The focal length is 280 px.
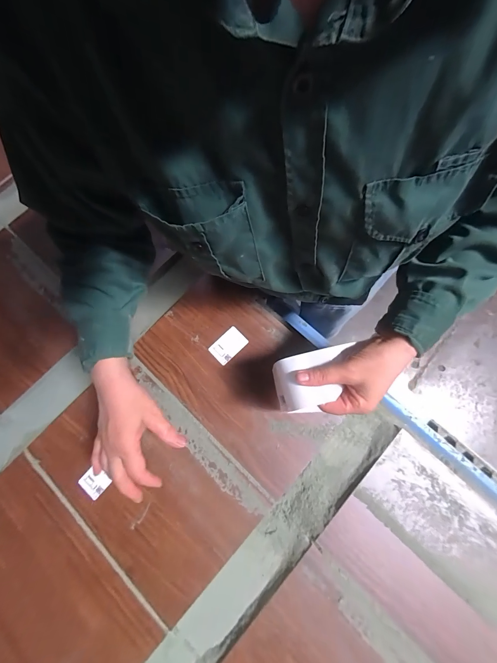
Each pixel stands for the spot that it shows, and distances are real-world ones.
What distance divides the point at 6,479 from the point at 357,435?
1.854 ft

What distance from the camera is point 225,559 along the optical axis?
40.4 centimetres

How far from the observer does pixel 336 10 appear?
129mm

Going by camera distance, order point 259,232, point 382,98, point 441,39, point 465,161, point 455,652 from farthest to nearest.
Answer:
point 455,652, point 259,232, point 465,161, point 382,98, point 441,39

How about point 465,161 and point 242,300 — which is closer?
point 465,161

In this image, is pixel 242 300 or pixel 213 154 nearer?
pixel 213 154

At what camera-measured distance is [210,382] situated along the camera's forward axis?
18.44 inches

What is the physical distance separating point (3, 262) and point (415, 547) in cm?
86.9

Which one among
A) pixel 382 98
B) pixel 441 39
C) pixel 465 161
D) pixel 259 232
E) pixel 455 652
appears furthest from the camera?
pixel 455 652

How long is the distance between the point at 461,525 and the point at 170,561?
1.411 feet

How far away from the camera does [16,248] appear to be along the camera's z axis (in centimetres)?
55.5

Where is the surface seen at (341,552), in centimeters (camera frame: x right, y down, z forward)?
(13.4, 32.1, 40.3)

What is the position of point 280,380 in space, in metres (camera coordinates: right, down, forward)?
(0.041, 0.062, 0.355)

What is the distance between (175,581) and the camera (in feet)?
1.313

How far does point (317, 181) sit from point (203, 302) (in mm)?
323

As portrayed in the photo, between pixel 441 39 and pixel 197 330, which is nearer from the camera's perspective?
pixel 441 39

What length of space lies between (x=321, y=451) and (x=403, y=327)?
0.256 metres

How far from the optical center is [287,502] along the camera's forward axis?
427 millimetres

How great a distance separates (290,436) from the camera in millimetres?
444

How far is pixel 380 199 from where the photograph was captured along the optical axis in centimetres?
22.8

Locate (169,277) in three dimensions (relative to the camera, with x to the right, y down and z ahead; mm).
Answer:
(-149, -103, 525)

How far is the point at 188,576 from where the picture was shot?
0.401 meters

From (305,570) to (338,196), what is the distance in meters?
0.486
